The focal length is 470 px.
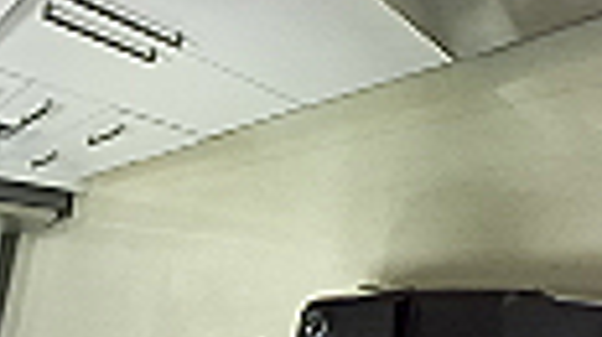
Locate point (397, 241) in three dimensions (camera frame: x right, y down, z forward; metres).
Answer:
(0.242, 0.182, 1.160)

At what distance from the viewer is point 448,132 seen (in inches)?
44.20

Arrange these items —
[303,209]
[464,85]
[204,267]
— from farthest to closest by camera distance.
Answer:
[204,267], [303,209], [464,85]

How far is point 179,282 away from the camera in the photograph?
1.816m

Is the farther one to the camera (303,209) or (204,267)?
(204,267)

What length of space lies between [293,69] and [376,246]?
49.3cm

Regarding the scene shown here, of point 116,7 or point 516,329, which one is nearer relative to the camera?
point 516,329

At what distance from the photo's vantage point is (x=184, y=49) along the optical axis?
108.5 centimetres

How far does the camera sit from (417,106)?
1208mm

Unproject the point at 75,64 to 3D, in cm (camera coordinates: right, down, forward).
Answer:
(-55.4, -25.8, 121.1)

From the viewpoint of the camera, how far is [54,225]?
287.8 cm

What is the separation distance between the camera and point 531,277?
91.0cm

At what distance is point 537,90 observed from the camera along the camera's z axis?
985mm

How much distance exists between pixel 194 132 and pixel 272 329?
721 mm

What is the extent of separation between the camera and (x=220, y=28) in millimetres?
991

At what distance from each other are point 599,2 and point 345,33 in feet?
1.564

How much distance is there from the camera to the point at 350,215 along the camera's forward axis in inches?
50.73

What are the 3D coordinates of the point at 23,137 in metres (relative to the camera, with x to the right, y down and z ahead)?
(-1.049, -0.119, 1.881)

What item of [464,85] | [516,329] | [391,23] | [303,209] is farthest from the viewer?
[303,209]

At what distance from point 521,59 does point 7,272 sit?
336.4 centimetres

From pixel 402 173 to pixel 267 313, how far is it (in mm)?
607

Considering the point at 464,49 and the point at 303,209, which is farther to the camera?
the point at 303,209

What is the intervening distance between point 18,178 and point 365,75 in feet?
6.877
